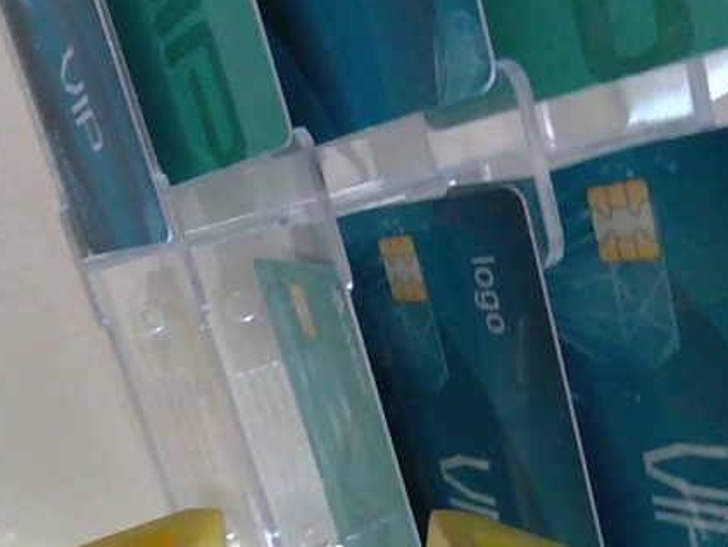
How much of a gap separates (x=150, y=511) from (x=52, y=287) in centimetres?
6.7

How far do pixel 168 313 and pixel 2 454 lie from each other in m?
0.06

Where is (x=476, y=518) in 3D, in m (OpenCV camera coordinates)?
(0.014, 0.031, 0.086)

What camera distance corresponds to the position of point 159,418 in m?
0.18

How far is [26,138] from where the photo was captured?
0.16 meters

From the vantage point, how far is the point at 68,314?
17.0 cm

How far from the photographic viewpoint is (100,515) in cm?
17.8

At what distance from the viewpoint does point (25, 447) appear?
0.17 metres

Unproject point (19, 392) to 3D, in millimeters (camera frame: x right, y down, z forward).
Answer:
(-90, 31, 170)

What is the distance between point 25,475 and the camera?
0.568 feet

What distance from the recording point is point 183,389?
177 millimetres

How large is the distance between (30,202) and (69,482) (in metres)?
0.07

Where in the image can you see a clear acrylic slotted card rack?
[202, 383]

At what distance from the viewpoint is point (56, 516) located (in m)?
0.18
